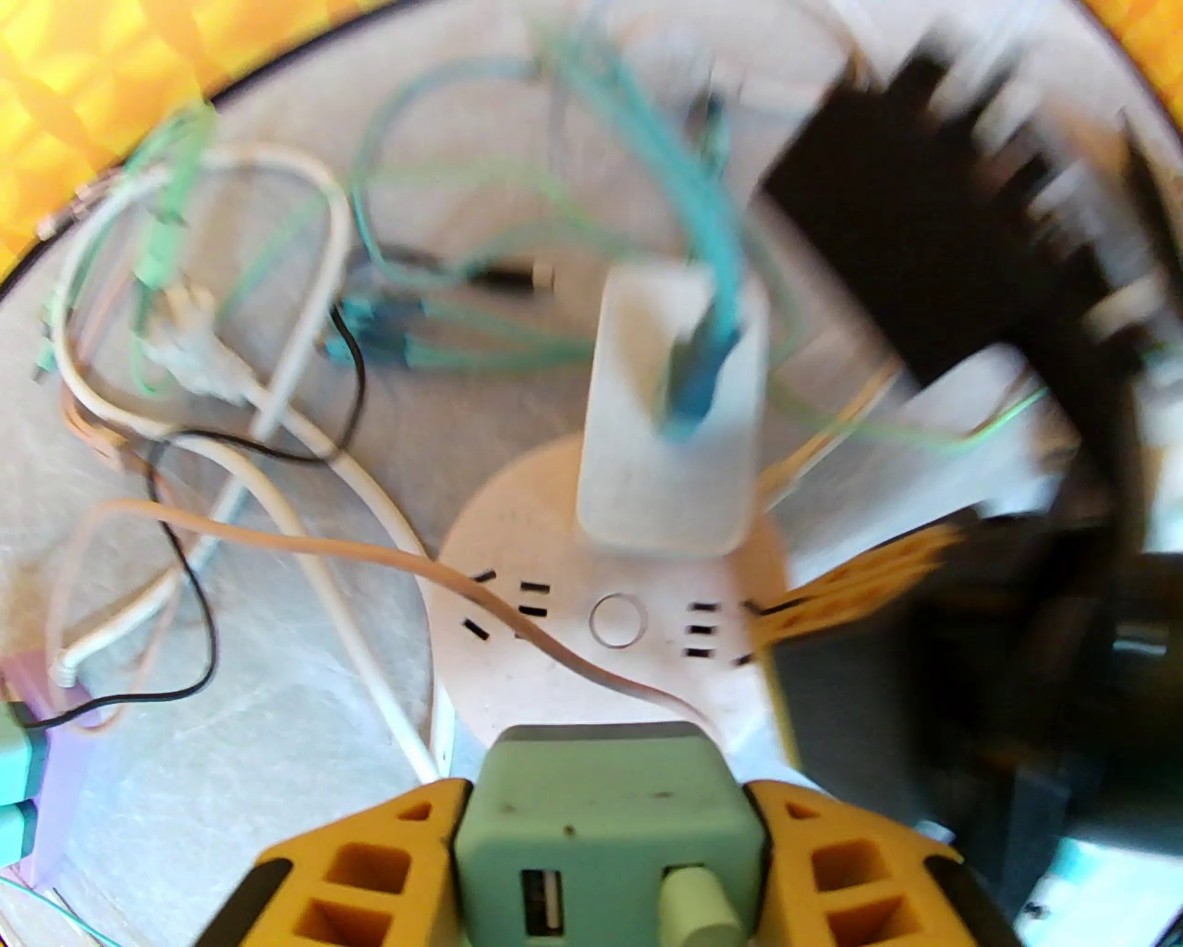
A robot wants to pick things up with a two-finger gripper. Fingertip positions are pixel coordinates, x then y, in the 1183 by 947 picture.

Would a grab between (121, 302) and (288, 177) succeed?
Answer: Yes

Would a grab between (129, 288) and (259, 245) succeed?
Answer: Yes

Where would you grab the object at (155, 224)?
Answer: [[127, 296], [258, 251]]

